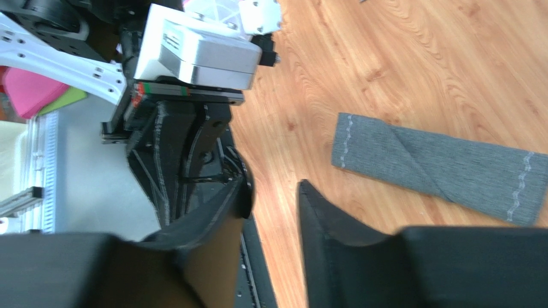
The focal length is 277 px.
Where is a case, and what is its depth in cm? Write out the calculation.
Location: (444, 167)
Endpoints: (433, 195), (446, 135)
Apparent size = sqrt((446 - 433)^2 + (195 - 135)^2) = 61 px
Physical size ≈ 8.6 cm
Depth = focal length * physical size / apparent size = 277 * 8.6 / 61 = 39.1 cm
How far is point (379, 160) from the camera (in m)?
0.41
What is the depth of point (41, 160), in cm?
75.3
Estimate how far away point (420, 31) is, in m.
0.47
